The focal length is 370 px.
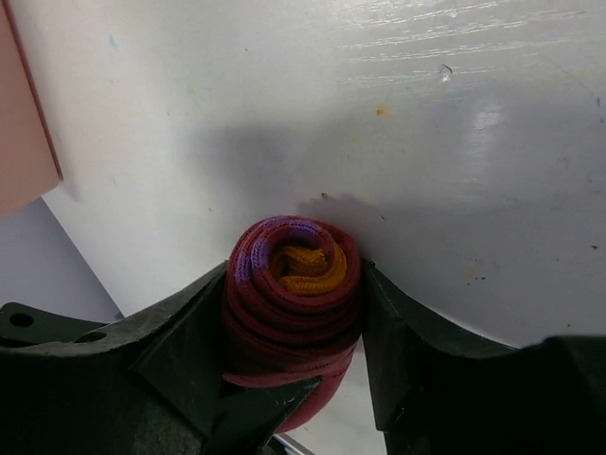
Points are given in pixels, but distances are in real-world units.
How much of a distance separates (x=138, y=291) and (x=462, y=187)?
16.52 inches

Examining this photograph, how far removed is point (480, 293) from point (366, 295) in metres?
0.04

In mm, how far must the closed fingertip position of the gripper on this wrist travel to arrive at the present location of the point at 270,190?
37

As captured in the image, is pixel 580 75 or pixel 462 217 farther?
pixel 462 217

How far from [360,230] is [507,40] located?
3.03 inches

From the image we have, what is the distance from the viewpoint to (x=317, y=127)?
125mm

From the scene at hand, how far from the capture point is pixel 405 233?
0.412ft

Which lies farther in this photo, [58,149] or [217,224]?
[58,149]

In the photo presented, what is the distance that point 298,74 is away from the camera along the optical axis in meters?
0.12

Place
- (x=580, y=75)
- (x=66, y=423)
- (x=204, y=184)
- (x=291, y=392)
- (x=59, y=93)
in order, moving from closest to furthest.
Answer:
(x=66, y=423)
(x=580, y=75)
(x=291, y=392)
(x=204, y=184)
(x=59, y=93)

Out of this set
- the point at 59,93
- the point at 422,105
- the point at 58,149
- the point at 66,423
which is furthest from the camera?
the point at 58,149

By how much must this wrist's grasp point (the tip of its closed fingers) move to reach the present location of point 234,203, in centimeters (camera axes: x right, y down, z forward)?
(-3.3, -3.0, 3.6)

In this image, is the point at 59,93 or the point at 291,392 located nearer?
the point at 291,392

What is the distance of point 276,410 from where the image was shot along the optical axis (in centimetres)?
14.9

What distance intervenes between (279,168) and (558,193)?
0.10 m

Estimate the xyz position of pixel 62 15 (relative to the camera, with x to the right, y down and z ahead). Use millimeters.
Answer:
(-129, -109, 192)

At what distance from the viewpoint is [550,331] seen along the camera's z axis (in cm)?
11.1

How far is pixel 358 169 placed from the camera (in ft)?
0.41

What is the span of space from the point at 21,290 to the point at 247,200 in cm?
51.9

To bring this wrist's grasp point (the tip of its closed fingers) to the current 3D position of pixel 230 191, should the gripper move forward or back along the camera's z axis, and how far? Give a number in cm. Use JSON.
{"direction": "forward", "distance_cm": 3.3}

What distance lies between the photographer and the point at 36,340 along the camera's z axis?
142mm

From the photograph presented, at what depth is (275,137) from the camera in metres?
0.14

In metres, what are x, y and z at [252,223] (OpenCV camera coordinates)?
(-0.029, -0.001, 0.184)

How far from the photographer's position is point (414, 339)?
0.244 feet

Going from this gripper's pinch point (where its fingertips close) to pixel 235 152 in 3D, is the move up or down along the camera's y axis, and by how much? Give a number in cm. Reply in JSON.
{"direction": "up", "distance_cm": 5.0}

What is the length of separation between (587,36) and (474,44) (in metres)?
0.02

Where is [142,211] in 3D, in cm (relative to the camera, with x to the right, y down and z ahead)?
(-12.5, -1.0, 27.6)
